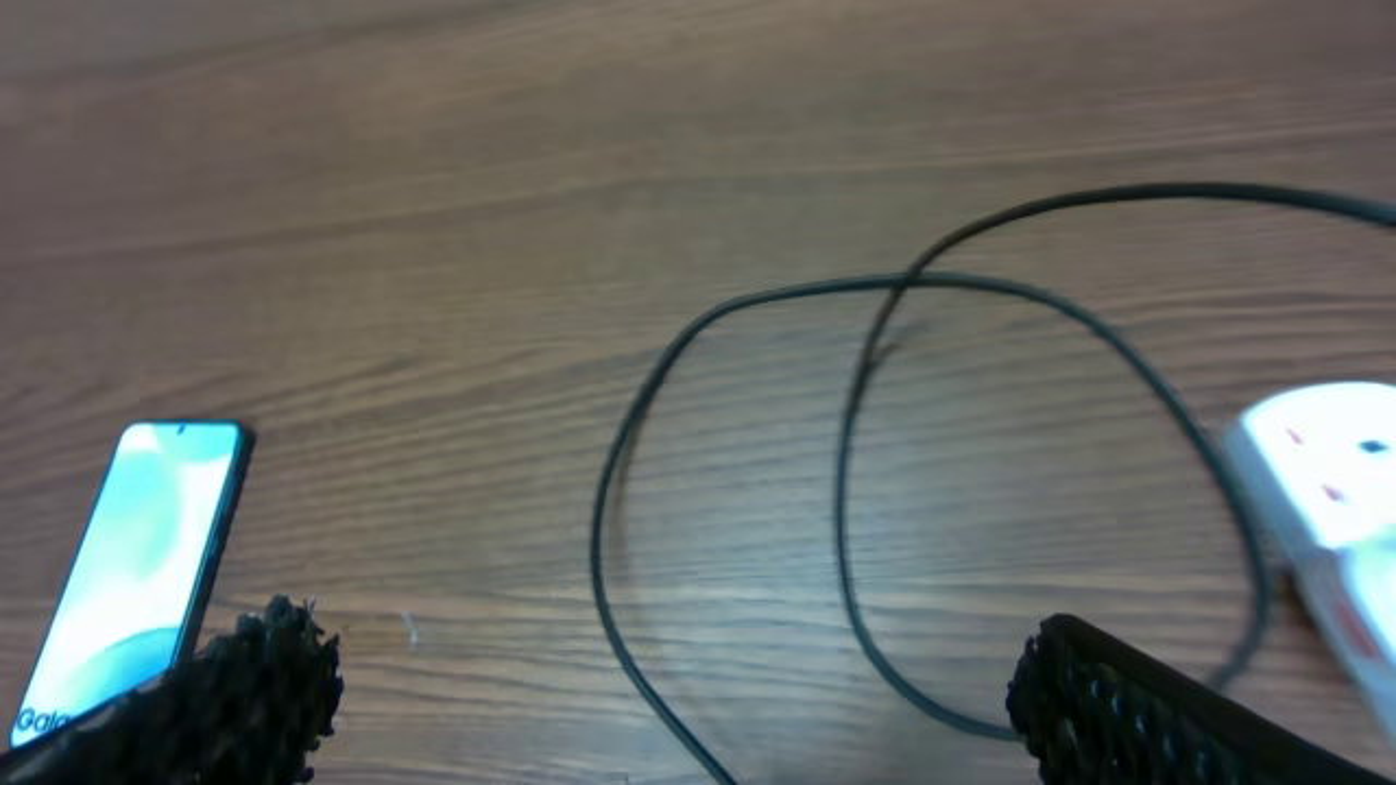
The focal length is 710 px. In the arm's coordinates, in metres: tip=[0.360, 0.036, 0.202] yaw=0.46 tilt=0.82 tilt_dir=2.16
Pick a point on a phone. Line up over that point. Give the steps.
Phone: pixel (123, 629)
Spot straight below the gripper: (765, 668)
Offset right in the image ≈ -0.302 m
Offset up in the image ≈ 0.016 m
Image right, in the arm's axes = (cos(yaw), sin(yaw)) = (cos(0.46), sin(0.46)) = (0.896, 0.444)
Image up, in the arm's axes = (-sin(yaw), cos(yaw)) = (-0.444, 0.896)
Move = offset right × image right + offset up × image up = -0.302 × (0.896, 0.444) + 0.016 × (-0.444, 0.896) = (-0.278, -0.120) m
Target = tip + move = (0.360, 0.036) + (-0.278, -0.120) = (0.082, -0.084) m
Length of the move = √((-0.278)² + (-0.120)²) = 0.303 m
Lined up already (within 0.02 m)? 0.303 ≥ 0.02, so no
